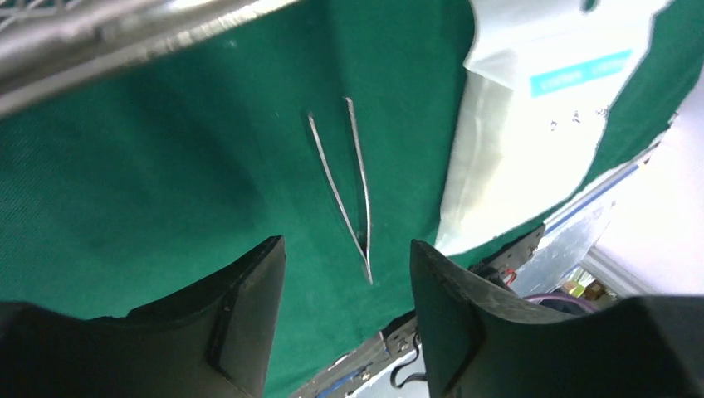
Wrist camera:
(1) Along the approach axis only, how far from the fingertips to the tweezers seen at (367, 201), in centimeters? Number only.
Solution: 4
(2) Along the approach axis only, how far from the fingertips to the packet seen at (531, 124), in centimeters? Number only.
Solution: 5
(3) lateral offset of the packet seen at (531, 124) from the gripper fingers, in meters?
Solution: 0.08 right
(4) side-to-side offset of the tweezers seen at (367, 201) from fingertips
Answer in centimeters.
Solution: 1 right
